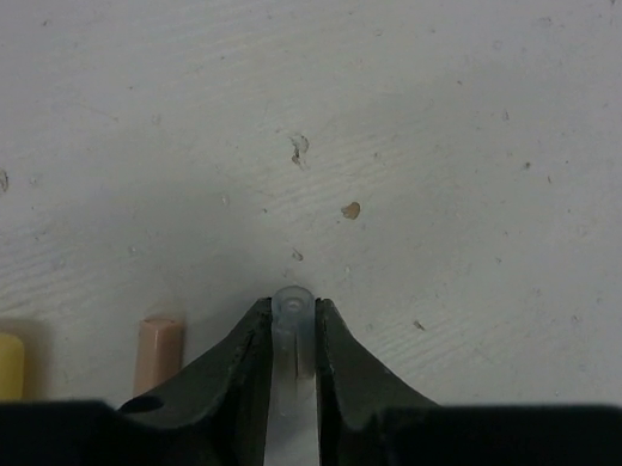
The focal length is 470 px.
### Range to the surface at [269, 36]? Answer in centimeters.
15.1

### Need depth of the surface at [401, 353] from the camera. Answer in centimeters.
16.2

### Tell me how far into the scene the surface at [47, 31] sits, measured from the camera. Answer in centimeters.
13.8

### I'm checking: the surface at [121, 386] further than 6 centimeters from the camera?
yep

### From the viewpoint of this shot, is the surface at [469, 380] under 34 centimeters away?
yep

